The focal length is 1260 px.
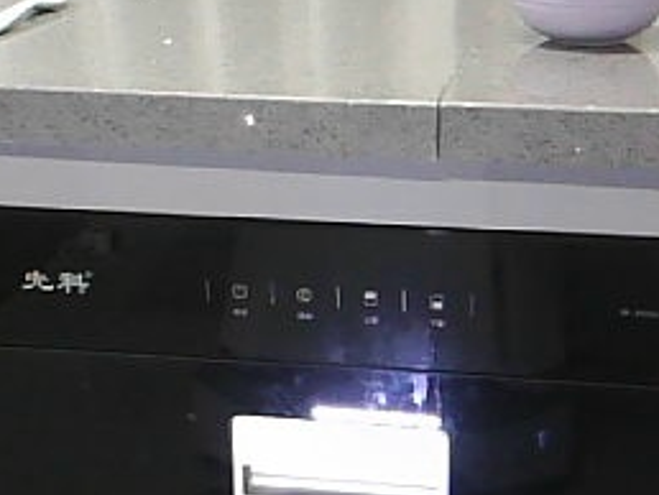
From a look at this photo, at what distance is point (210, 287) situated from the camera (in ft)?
2.991

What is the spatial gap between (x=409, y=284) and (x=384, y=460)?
5.67 inches

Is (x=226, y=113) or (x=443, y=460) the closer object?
(x=226, y=113)

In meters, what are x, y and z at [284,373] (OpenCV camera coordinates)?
(-0.033, 0.093, 0.925)

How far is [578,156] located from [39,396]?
44.6 cm

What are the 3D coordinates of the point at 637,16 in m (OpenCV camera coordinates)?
(0.228, -0.172, 0.942)

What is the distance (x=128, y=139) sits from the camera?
867 millimetres

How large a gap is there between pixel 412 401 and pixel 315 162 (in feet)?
0.628

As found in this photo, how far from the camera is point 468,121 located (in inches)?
32.01

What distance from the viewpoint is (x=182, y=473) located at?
0.972 m

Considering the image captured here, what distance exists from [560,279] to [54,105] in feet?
1.177

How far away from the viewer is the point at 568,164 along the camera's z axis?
0.811m

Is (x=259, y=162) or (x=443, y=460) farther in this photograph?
(x=443, y=460)

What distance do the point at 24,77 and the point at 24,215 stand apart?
9.7 centimetres

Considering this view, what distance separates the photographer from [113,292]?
92.9 centimetres

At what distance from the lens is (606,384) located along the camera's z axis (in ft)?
2.872

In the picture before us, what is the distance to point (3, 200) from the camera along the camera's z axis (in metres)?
0.917

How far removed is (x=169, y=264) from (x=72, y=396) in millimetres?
140

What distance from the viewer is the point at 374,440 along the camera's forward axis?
92.9 cm

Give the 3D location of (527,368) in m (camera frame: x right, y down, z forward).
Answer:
(0.139, 0.086, 0.884)
